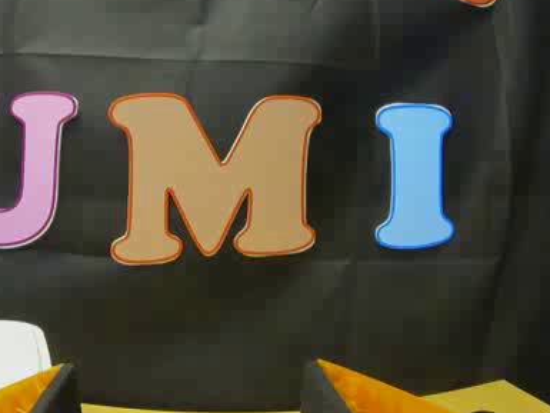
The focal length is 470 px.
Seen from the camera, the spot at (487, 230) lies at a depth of 74.0 cm.
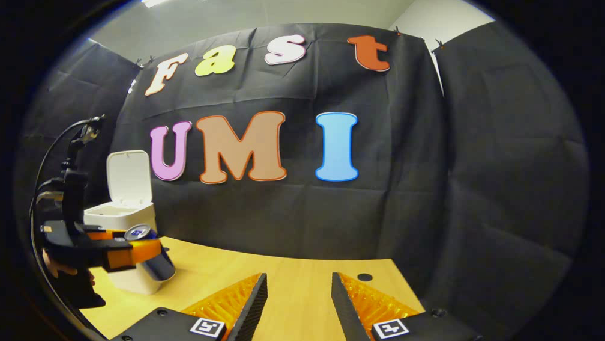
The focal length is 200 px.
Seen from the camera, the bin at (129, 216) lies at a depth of 33.6 cm.
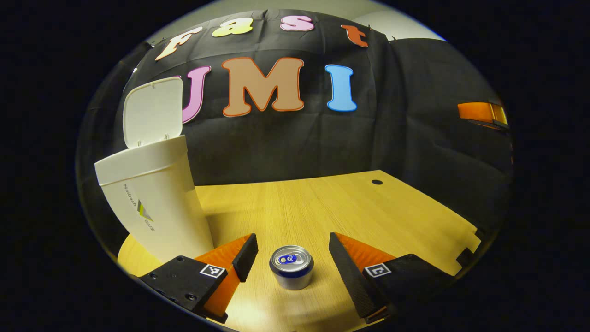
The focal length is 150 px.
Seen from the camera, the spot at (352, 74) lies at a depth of 50.3 cm.
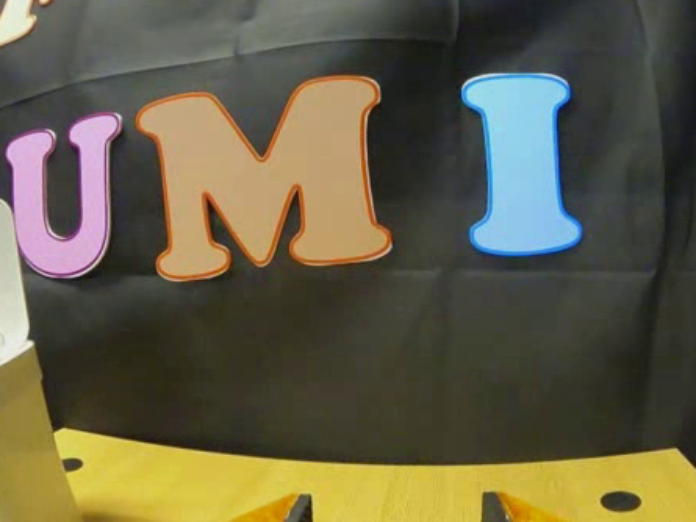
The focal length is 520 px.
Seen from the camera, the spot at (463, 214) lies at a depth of 68.7 cm.
